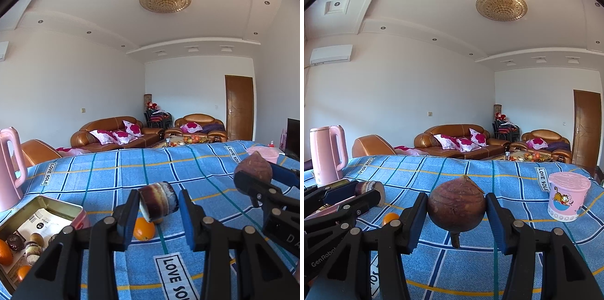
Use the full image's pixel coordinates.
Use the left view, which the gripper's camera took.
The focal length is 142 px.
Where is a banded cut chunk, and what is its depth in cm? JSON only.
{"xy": [158, 202], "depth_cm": 11.4}
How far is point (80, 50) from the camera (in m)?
1.920
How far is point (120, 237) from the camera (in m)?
0.067
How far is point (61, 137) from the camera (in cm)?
202.6
